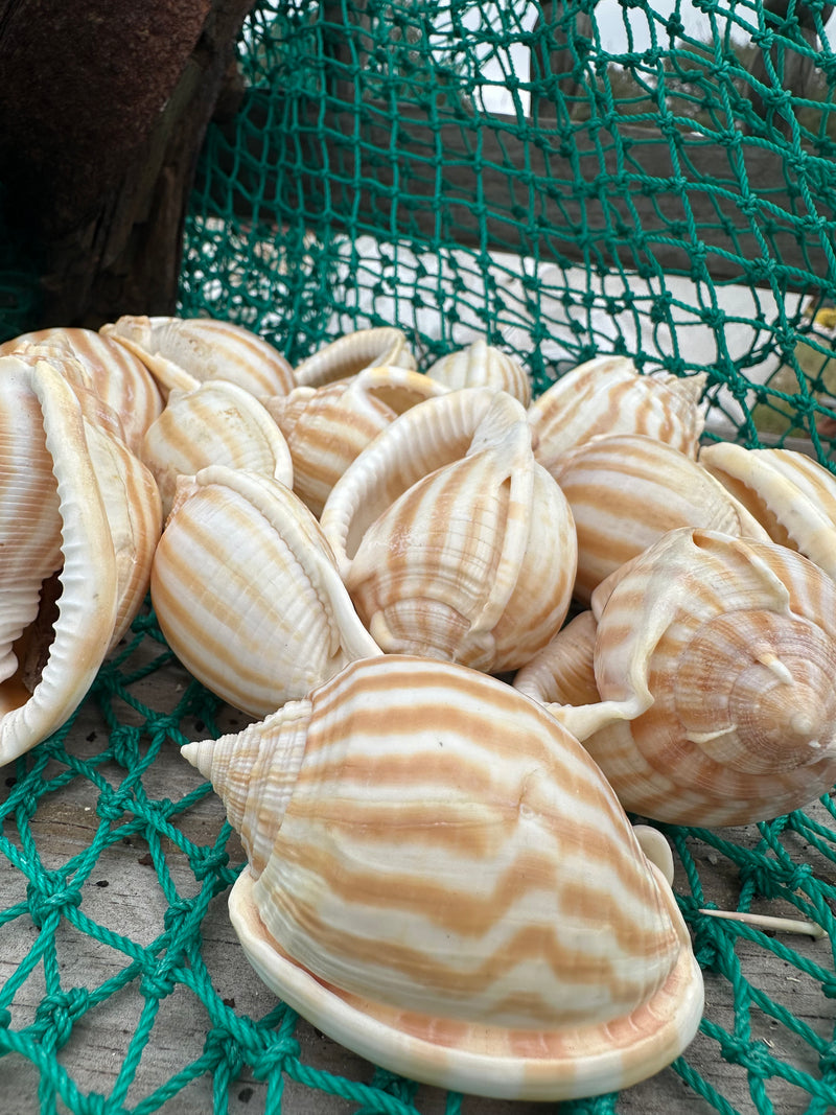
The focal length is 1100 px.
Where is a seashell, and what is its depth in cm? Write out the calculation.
Location: (450, 886)
Endpoints: (250, 726), (669, 1061)
Apparent size = sqrt((669 - 250)**2 + (1061 - 726)**2) = 536 px
Physical size ~ 5.5 cm
Distance = focal length * physical size / apparent size = 1100 * 5.5 / 536 = 11.3 cm
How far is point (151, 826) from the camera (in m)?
0.151
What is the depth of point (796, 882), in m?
0.146
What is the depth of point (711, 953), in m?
0.138
